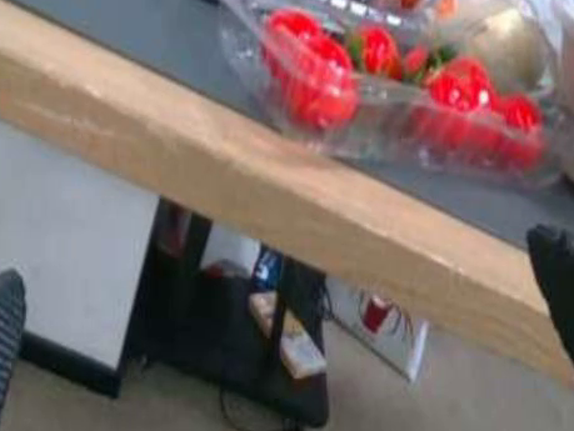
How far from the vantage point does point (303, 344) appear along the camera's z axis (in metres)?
1.301

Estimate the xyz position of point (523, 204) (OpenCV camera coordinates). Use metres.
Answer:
(0.112, -0.004, 0.305)

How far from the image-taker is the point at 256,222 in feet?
0.734

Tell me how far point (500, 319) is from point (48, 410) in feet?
3.117

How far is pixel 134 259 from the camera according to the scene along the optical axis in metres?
1.003

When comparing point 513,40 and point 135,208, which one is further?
point 135,208

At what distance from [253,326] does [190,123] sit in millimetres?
1102

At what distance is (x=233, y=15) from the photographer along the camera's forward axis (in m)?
0.255

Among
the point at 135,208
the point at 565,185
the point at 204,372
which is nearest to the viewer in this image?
the point at 565,185

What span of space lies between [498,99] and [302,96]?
0.446 feet

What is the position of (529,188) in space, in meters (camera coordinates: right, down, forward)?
(0.124, -0.010, 0.328)

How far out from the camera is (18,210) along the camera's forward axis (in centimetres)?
95.9

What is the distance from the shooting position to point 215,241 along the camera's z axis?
1.224 meters

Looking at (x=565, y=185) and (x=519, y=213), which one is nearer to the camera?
(x=519, y=213)

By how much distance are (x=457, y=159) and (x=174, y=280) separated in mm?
930

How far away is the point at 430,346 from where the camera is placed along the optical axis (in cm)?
172.0

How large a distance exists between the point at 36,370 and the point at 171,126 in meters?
0.974

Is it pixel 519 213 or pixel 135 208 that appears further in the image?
pixel 135 208

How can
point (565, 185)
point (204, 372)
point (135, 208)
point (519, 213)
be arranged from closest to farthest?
1. point (519, 213)
2. point (565, 185)
3. point (135, 208)
4. point (204, 372)

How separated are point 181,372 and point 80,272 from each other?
0.304 metres

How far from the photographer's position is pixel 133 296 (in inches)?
40.56

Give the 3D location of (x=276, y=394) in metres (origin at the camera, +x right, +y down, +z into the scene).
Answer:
(-0.021, 0.266, 1.201)

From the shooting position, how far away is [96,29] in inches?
9.50
